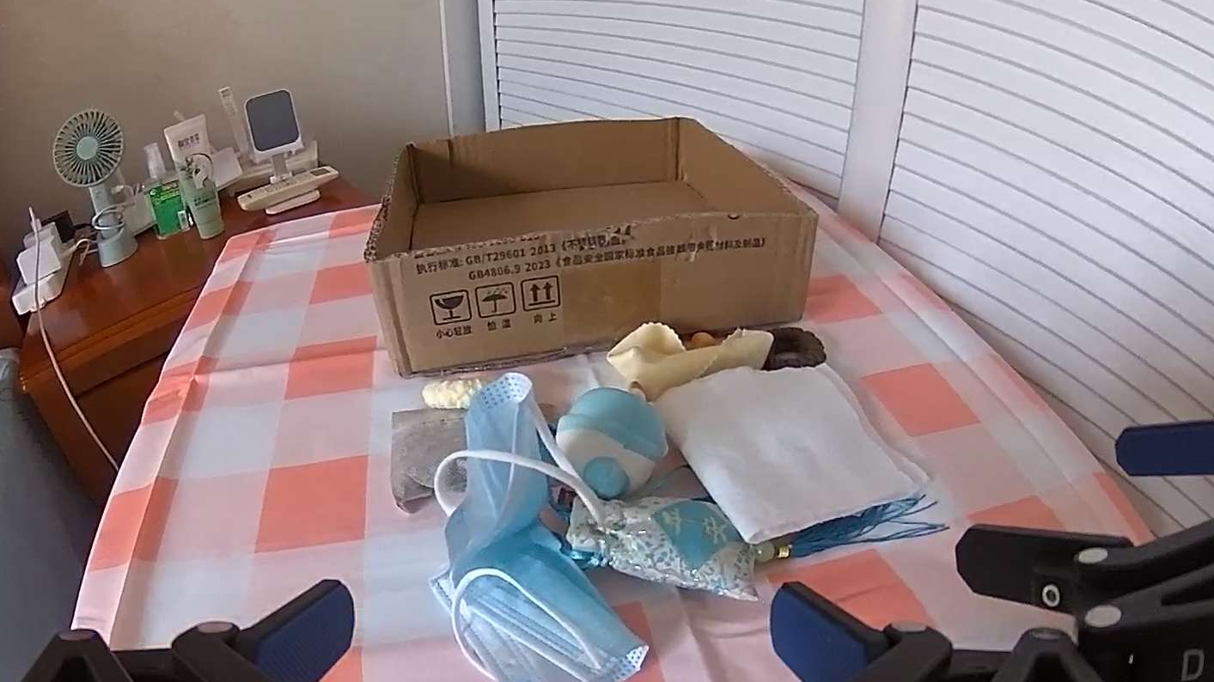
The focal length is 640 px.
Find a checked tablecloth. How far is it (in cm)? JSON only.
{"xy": [244, 459], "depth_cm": 31.9}
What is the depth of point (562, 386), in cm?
35.2
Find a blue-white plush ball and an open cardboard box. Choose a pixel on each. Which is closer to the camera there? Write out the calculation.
Blue-white plush ball: pixel (614, 443), depth ≈ 26.2 cm
Open cardboard box: pixel (588, 261), depth ≈ 33.2 cm
Compare the depths: 26.2 < 33.2
Closer to the camera: blue-white plush ball
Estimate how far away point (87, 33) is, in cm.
60.7
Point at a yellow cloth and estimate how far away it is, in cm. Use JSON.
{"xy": [681, 356], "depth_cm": 32.1}
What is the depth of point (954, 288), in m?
0.49
